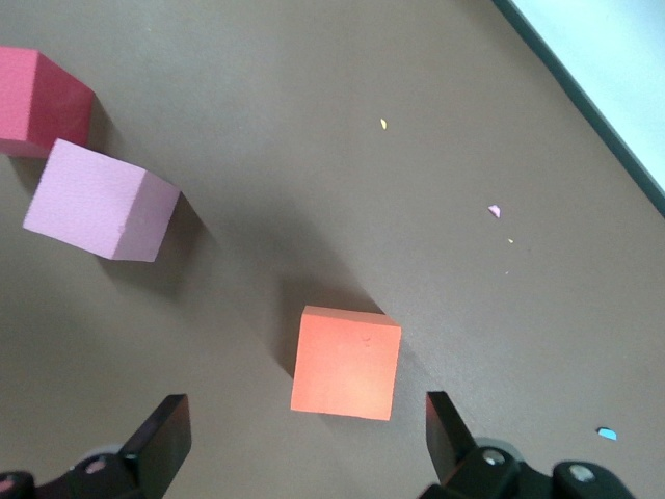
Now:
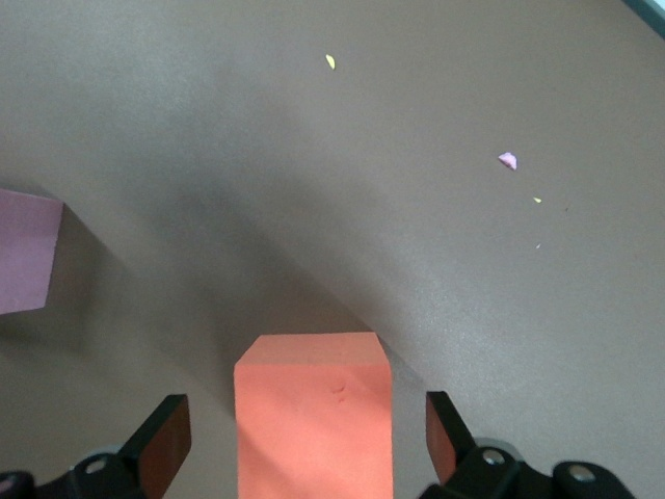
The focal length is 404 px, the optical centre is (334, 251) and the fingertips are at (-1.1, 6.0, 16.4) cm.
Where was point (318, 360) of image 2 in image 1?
[355, 320]
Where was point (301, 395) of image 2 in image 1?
[342, 339]
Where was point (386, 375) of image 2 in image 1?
[396, 336]
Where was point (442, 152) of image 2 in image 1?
[450, 198]
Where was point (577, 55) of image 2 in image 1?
[550, 147]
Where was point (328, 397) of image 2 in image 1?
[359, 342]
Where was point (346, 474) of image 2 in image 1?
[363, 394]
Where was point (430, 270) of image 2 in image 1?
[431, 278]
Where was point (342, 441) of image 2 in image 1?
[363, 372]
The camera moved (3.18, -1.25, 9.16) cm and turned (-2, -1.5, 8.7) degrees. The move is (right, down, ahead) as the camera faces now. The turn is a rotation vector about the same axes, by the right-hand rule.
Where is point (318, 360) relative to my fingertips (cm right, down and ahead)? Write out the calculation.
Match in image 1: (355, 320)
Lens distortion: small
Corrected for the turn = (355, 320) rotated by (2, 1.5, -8.7) degrees = (375, 301)
Shift in y = 301 - 360 = -59 px
Pixels from centre = 301 - 251 = 50 px
Depth = (focal length * move down - pixels from centre * move ahead) / shift = (404 * (-1.25) - 50 * 9.16) / (-59) = (-505 - 458) / (-59) = -963 / (-59) = 16.3 cm
Right of the camera = (x - centre x) * depth / focal length = (318 - 334) * 16.3 / 404 = -0.6 cm
Down from the camera = (y - centre y) * depth / focal length = (360 - 251) * 16.3 / 404 = 4.4 cm
Offset = (right, down, depth) - fingertips = (-0.6, 4.4, 16.3) - (-1.1, 6.0, 16.4) = (0.5, -1.6, -0.1) cm
Would closing now pinch that exact spot? maybe
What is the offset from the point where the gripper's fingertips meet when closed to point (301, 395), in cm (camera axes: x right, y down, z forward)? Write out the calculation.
Match in image 1: (342, 339)
Lens distortion: small
Corrected for the turn = (342, 339) rotated by (2, 1.5, -8.7) degrees = (365, 321)
Shift in y = 321 - 395 = -74 px
Pixels from centre = 321 - 251 = 70 px
Depth = (focal length * move down - pixels from centre * move ahead) / shift = (404 * (-1.25) - 70 * 9.16) / (-74) = (-505 - 641.2) / (-74) = -1146.2 / (-74) = 15.5 cm
Right of the camera = (x - centre x) * depth / focal length = (301 - 334) * 15.5 / 404 = -1.3 cm
Down from the camera = (y - centre y) * depth / focal length = (395 - 251) * 15.5 / 404 = 5.5 cm
Offset = (right, down, depth) - fingertips = (-1.3, 5.5, 15.5) - (-1.1, 6.0, 16.4) = (-0.2, -0.5, -0.9) cm
Would closing now pinch that exact spot? yes
